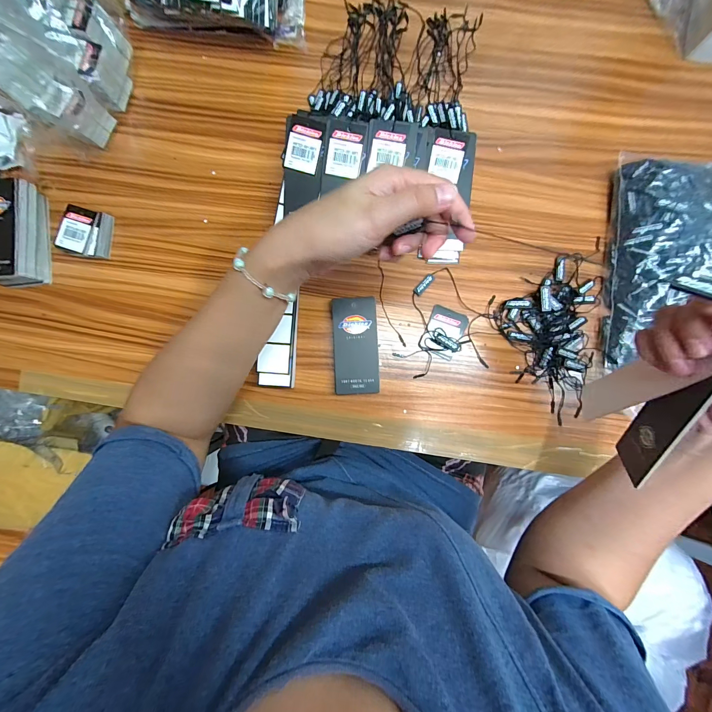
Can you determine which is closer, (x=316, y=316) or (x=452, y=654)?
(x=452, y=654)

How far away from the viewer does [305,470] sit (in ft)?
1.220

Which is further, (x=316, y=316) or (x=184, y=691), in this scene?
(x=316, y=316)

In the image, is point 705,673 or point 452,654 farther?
point 705,673

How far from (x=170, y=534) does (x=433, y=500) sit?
0.324m

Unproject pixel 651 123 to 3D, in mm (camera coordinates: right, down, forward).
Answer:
(343, -269, 357)

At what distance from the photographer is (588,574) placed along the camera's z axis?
27.2 centimetres

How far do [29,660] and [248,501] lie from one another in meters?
0.114

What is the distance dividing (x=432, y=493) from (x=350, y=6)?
2.053 feet

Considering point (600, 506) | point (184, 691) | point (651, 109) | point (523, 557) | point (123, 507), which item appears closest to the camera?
point (184, 691)

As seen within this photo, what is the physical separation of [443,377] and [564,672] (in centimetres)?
23.8

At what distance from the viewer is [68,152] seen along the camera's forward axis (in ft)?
1.211

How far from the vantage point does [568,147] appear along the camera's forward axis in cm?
36.5

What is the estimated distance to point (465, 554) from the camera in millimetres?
230

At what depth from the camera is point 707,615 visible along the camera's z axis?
0.679 meters

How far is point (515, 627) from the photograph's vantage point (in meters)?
0.188

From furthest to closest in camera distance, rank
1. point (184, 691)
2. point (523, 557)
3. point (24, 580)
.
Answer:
point (523, 557) > point (24, 580) > point (184, 691)

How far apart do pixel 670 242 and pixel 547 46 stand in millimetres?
274

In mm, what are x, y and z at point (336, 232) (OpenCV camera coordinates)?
(-12, -74, 184)

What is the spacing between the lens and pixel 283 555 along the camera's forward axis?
7.74 inches

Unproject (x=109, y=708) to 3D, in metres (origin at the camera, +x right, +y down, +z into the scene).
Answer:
(-0.095, 0.135, 0.118)

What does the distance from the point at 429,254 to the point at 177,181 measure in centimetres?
34.3

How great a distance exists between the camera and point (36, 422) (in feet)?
1.302
